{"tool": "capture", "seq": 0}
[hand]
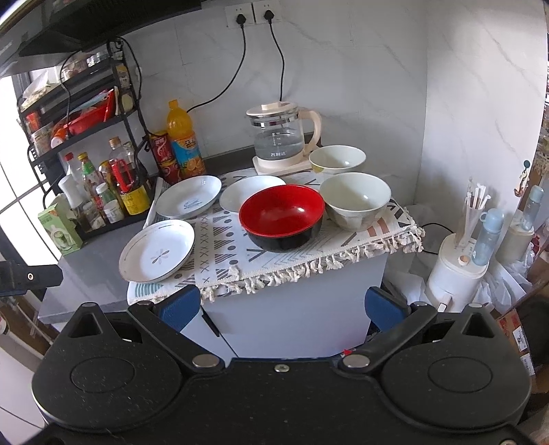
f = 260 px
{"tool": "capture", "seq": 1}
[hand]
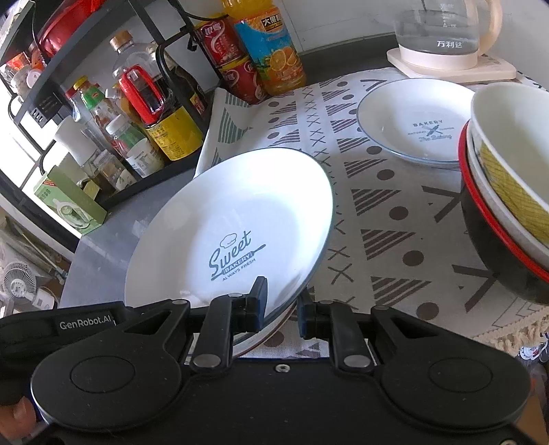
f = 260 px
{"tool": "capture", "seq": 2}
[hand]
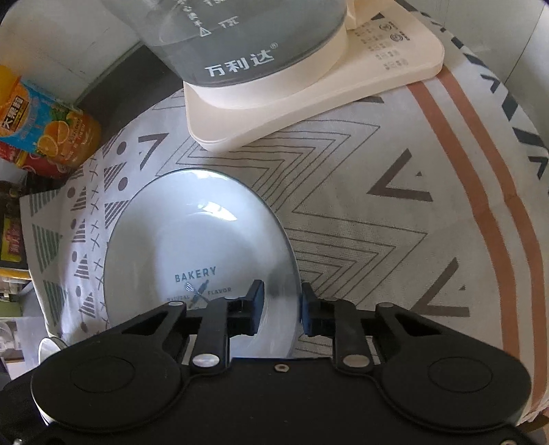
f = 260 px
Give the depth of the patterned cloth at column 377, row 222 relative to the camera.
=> 15.6 cm.
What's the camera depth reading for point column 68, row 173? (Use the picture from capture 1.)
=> 38.4 cm.
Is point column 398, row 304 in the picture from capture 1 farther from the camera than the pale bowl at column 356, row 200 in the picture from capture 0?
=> No.
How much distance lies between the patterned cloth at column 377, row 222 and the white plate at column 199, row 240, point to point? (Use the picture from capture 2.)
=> 12.7 cm.
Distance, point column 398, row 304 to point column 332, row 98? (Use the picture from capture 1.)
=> 31.8 cm.
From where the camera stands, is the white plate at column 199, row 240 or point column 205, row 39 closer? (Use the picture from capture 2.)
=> Point column 205, row 39.
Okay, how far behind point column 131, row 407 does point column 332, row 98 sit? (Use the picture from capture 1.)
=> 32.1 cm.
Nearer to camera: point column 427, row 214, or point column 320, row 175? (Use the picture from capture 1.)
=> Point column 320, row 175.
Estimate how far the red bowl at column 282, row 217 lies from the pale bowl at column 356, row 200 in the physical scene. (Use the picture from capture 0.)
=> 17.5 cm.
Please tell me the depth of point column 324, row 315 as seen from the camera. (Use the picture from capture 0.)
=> 69.0 cm.
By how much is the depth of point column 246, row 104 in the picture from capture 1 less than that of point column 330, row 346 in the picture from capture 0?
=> 44.0 cm.
